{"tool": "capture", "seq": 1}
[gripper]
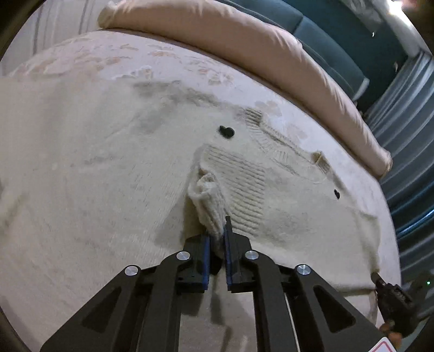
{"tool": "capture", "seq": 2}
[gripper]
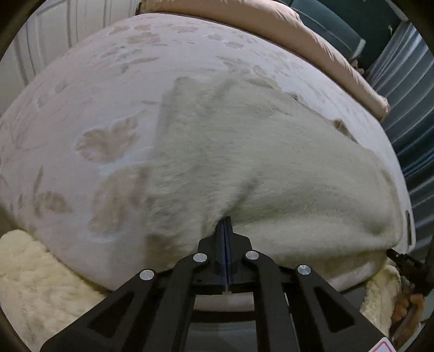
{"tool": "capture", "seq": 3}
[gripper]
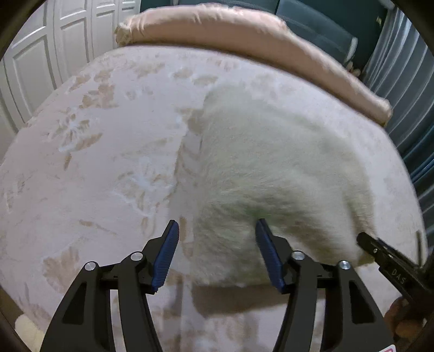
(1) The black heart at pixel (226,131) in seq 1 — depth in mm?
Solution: Along the camera's viewing axis, the black heart at pixel (226,131) in seq 1 is 184 mm out.
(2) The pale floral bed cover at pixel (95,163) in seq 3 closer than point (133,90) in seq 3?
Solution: Yes.
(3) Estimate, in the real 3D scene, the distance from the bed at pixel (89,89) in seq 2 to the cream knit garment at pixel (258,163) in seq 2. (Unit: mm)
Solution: The vector from the bed at pixel (89,89) in seq 2 to the cream knit garment at pixel (258,163) in seq 2 has a length of 246 mm.
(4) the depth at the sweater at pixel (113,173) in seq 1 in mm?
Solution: The distance from the camera to the sweater at pixel (113,173) in seq 1 is 107 mm.
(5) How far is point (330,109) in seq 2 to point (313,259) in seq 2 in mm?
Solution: Point (330,109) in seq 2 and point (313,259) in seq 2 are 423 mm apart.
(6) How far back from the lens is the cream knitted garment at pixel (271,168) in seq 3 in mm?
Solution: The cream knitted garment at pixel (271,168) in seq 3 sits 146 mm from the camera.
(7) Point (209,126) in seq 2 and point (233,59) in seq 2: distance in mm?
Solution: Taking depth into account, point (209,126) in seq 2 and point (233,59) in seq 2 are 256 mm apart.
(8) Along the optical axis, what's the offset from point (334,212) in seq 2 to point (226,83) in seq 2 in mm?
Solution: Along the viewing axis, point (226,83) in seq 2 lies beyond point (334,212) in seq 2 by 50 mm.
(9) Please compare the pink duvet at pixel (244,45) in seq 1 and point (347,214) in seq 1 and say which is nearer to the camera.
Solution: Of the two, the pink duvet at pixel (244,45) in seq 1 and point (347,214) in seq 1, the one nearest the camera is point (347,214) in seq 1.
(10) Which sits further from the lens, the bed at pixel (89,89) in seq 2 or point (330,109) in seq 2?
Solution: Comparing point (330,109) in seq 2 with the bed at pixel (89,89) in seq 2, the object at greater depth is point (330,109) in seq 2.
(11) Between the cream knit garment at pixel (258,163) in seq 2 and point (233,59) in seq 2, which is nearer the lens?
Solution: Comparing how far point (233,59) in seq 2 and the cream knit garment at pixel (258,163) in seq 2 are from the camera, the nearer is the cream knit garment at pixel (258,163) in seq 2.
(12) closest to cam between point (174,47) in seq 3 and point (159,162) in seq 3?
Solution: Of point (174,47) in seq 3 and point (159,162) in seq 3, the shallower in depth is point (159,162) in seq 3.
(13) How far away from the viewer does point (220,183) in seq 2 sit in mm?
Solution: Along the camera's viewing axis, point (220,183) in seq 2 is 144 mm out.
